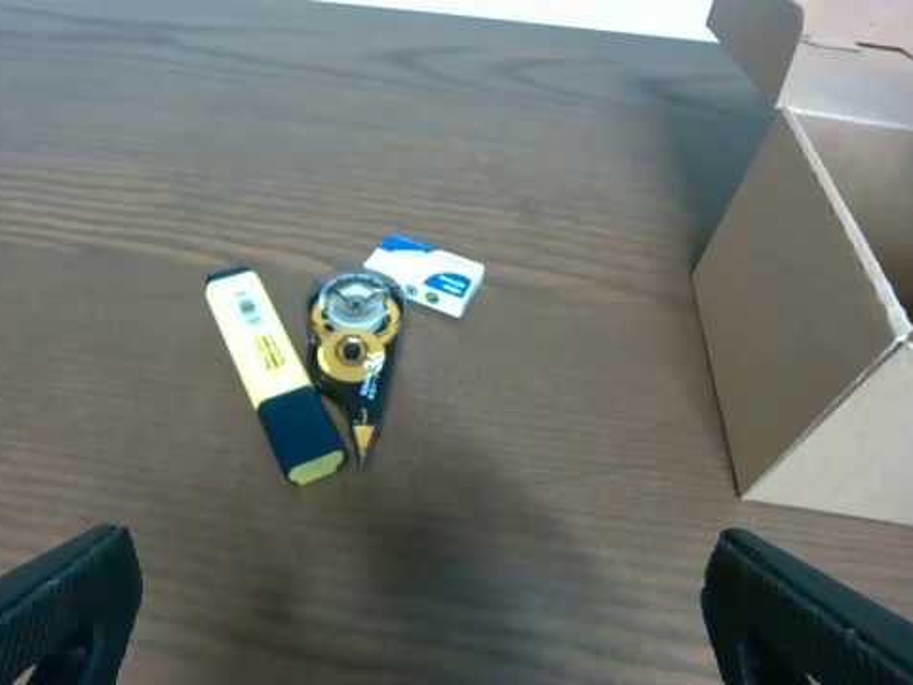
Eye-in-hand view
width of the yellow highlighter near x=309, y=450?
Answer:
That'd be about 2.4 cm.
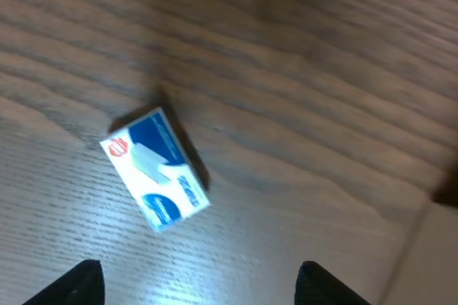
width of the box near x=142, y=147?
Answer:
That'd be about 3.1 cm.
